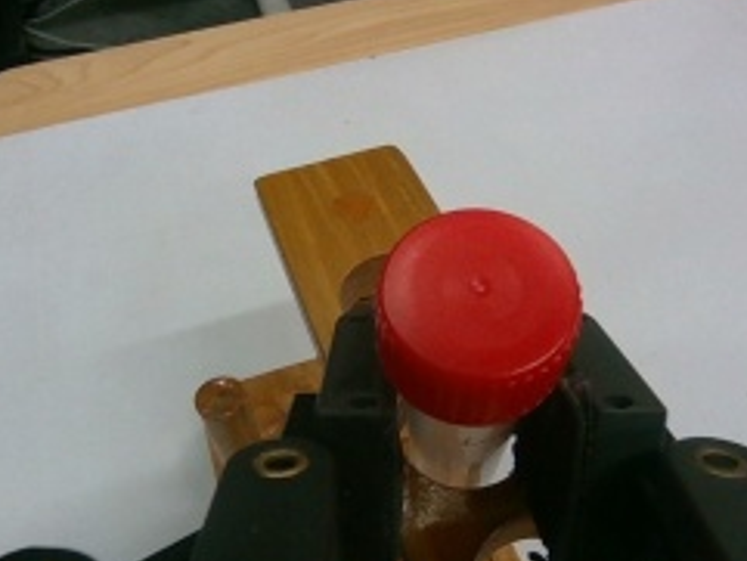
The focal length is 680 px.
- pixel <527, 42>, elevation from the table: 0 cm
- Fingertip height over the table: 9 cm
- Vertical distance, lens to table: 18 cm
